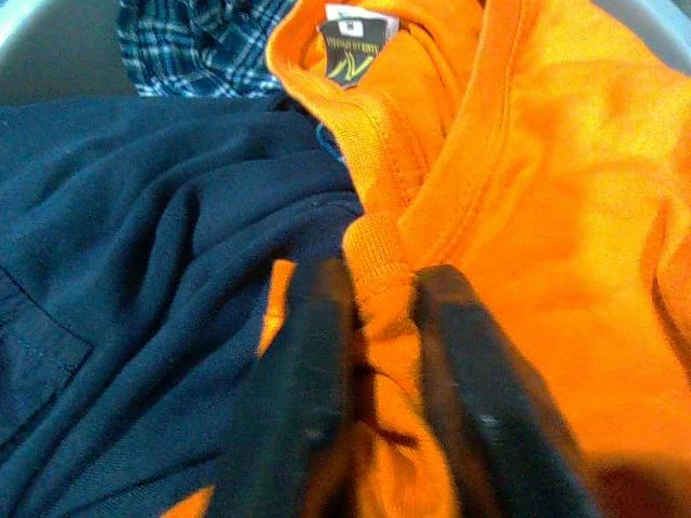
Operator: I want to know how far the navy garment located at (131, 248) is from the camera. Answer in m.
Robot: The camera is 0.122 m from the navy garment located at (131, 248).
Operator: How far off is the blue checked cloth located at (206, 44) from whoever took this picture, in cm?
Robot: Its depth is about 19.0 cm.
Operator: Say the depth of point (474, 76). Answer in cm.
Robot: About 12.8 cm from the camera.
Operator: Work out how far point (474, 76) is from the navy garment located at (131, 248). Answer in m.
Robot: About 0.110 m apart.
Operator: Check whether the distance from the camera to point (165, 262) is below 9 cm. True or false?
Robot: False.
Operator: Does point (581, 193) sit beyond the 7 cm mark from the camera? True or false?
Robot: True.
